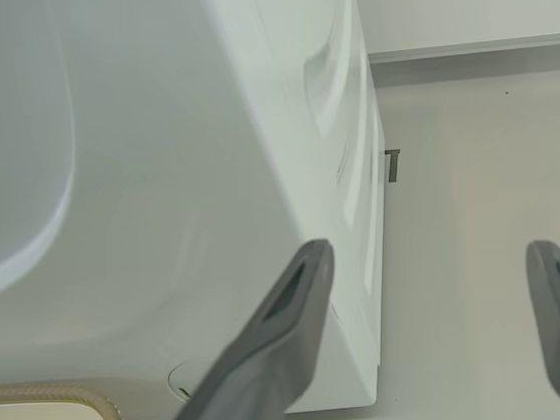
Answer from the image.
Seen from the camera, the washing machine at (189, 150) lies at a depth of 27.7 cm.
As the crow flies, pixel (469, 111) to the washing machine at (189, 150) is 66.9 cm.
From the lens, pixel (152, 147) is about 27.9 cm away.
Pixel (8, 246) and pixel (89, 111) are 14.7 cm apart.
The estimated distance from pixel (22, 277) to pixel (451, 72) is 81.1 cm.
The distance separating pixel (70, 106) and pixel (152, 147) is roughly 3.9 cm.
